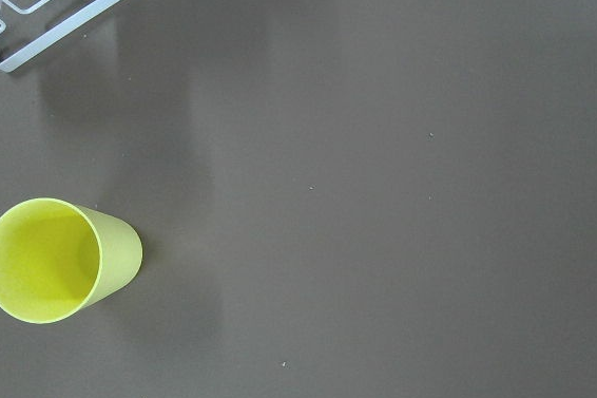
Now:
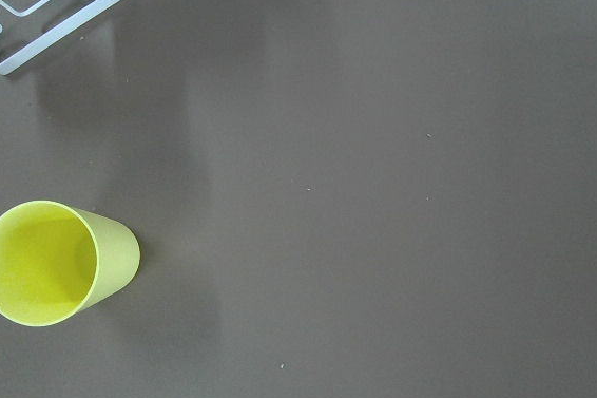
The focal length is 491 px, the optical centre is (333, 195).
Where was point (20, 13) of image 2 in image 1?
[24, 10]
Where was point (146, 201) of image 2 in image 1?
[148, 199]
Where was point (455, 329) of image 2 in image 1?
[456, 328]
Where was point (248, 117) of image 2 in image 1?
[250, 116]
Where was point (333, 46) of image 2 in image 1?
[336, 45]
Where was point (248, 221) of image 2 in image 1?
[250, 219]
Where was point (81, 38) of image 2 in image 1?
[84, 36]
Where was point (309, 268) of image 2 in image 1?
[311, 267]
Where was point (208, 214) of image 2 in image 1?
[210, 213]
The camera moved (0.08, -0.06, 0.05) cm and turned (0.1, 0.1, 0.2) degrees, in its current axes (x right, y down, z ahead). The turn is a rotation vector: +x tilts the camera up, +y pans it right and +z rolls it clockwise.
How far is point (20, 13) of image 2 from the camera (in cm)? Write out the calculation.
Same point in image 1: (24, 10)
Lens distortion: small
Corrected for the turn = (24, 10) rotated by (-0.1, -0.1, -0.2) degrees = (22, 12)
Shift in x = 22 − 20 = 2 px, too small to triangulate
Depth by eye ≈ 38.5 cm
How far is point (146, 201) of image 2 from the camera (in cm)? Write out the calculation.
Same point in image 1: (148, 199)
Lens distortion: small
Corrected for the turn = (148, 199) rotated by (-0.1, -0.1, -0.2) degrees = (147, 201)
Shift in x = 147 − 146 = 1 px, too small to triangulate
Depth by eye ≈ 37.8 cm
